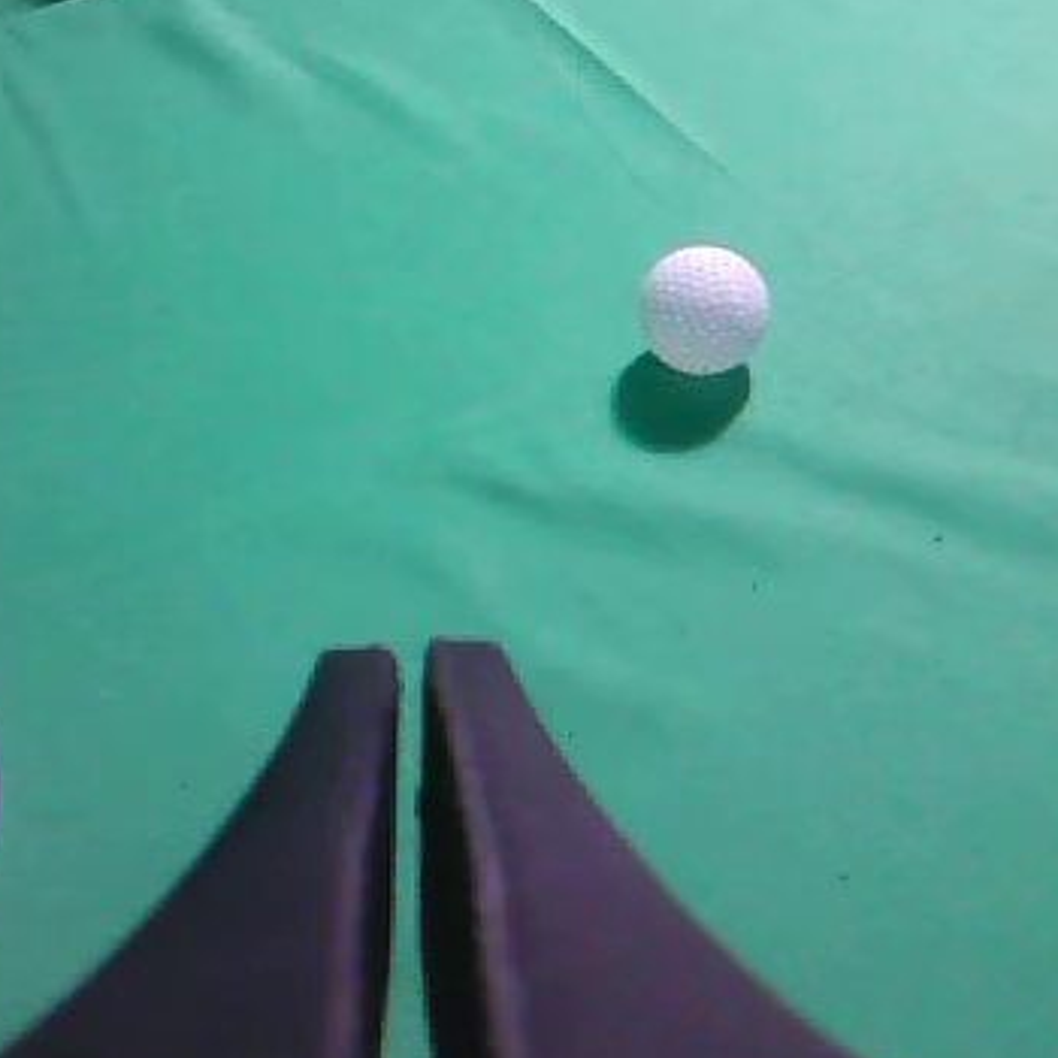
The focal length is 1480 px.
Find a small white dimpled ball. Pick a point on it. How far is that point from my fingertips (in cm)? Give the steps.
Where the fingertips would meet: pixel (417, 758), depth ≈ 12.0 cm
Small white dimpled ball: pixel (708, 309), depth ≈ 44.9 cm
Ahead = object depth - fingertip depth = 44.9 - 12.0 = 32.9 cm
Right of the fingertips ≈ 9.4 cm
Down from the fingertips ≈ -4.9 cm
Distance = √(ahead² + right² + down²) = √(32.9² + 9.4² + (-4.9)²) = 34.6 cm
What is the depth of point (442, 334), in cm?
50.3
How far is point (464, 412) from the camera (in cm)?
47.3
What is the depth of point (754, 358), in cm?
47.5
